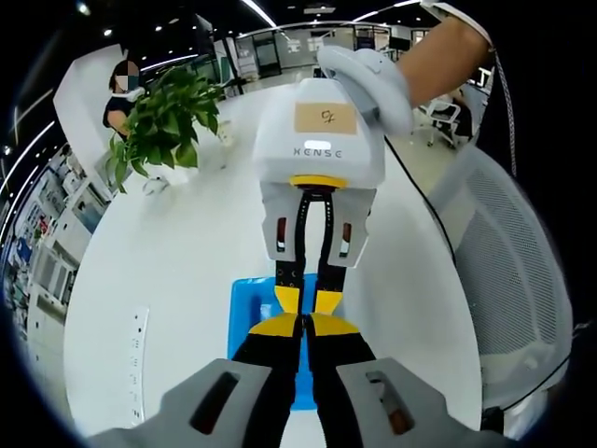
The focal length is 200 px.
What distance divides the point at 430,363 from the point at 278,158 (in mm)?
300

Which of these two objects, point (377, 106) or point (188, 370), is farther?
point (188, 370)

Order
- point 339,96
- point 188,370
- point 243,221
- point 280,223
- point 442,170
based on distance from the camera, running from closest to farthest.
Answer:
point 339,96 < point 280,223 < point 188,370 < point 243,221 < point 442,170

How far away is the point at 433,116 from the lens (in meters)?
1.49

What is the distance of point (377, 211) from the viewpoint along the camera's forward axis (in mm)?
353

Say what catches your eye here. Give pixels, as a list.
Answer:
- mesh chair (513,271)

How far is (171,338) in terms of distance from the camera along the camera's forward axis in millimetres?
240

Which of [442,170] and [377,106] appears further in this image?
[442,170]

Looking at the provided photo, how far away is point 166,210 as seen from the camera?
1.511 feet

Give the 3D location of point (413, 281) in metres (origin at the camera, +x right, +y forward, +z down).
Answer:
(0.170, 0.257, 0.087)

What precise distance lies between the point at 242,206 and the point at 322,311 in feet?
1.05

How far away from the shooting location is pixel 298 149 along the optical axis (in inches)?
2.94

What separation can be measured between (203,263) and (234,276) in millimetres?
77

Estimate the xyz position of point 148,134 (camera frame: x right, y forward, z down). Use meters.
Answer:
(-0.360, 0.319, -0.210)

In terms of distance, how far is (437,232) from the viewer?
300 millimetres

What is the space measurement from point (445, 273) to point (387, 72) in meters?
0.31

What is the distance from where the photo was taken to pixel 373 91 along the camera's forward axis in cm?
7.2

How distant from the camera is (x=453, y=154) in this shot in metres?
1.61
